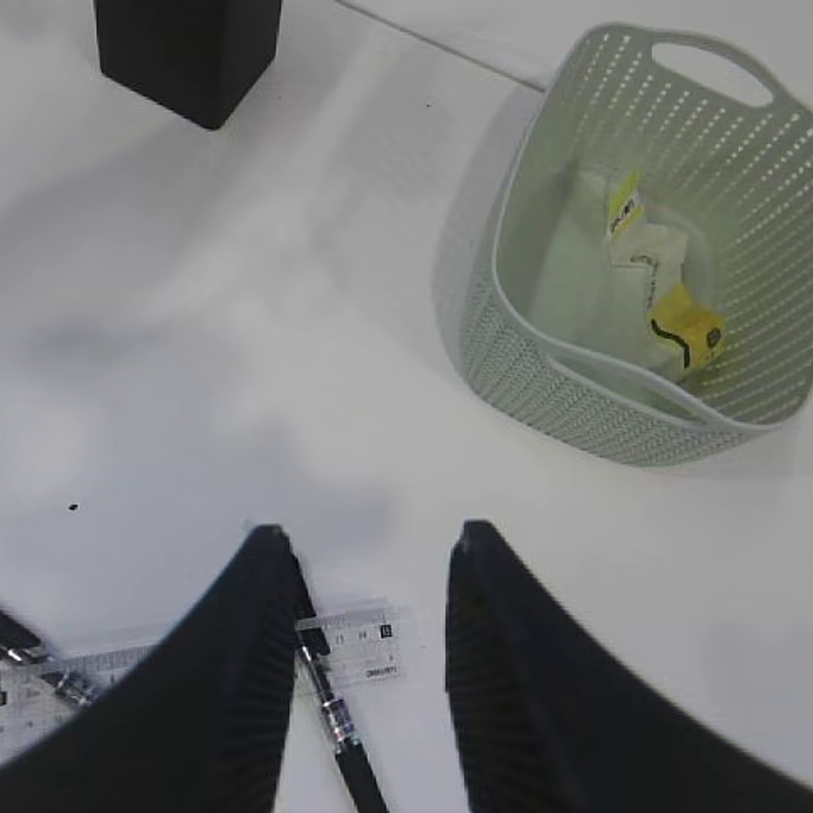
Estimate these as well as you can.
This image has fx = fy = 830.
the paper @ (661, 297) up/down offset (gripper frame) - down: 7.8 cm
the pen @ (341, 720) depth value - 33.2 cm
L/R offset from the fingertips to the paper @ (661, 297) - right: 16.7 cm
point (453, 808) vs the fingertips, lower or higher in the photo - lower
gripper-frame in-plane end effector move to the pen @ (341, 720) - left: 0.8 cm; down: 18.9 cm
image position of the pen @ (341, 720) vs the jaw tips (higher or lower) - lower
